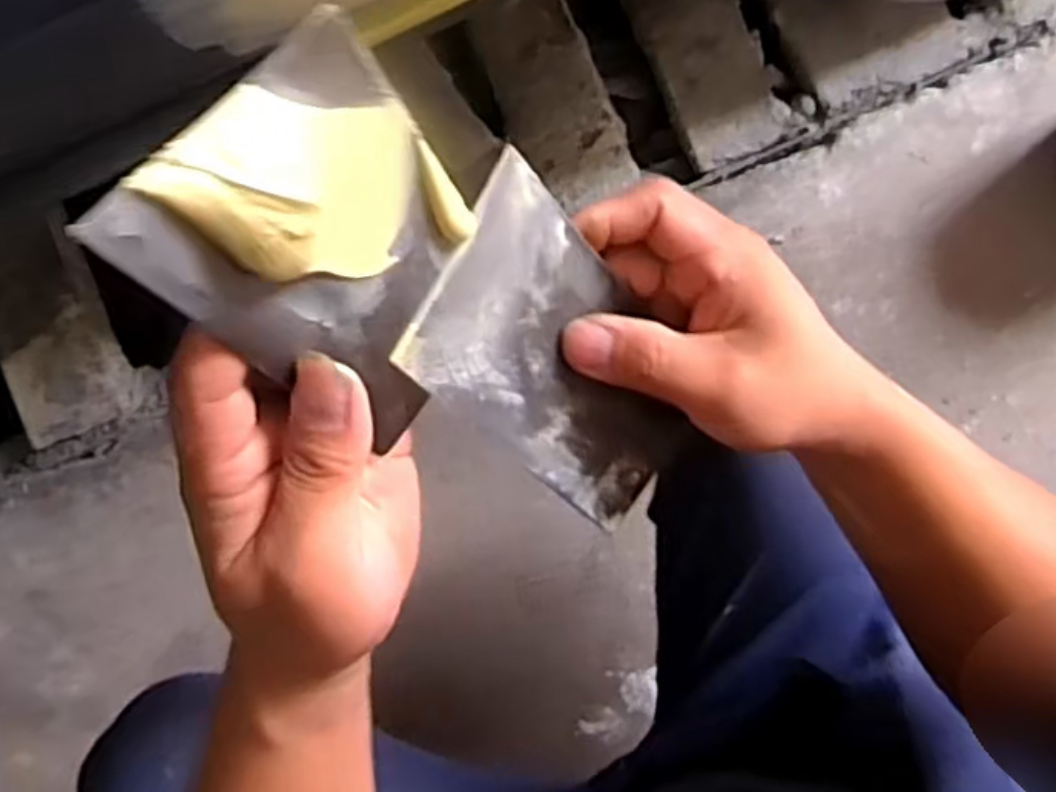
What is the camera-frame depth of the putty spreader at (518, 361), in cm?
31.5
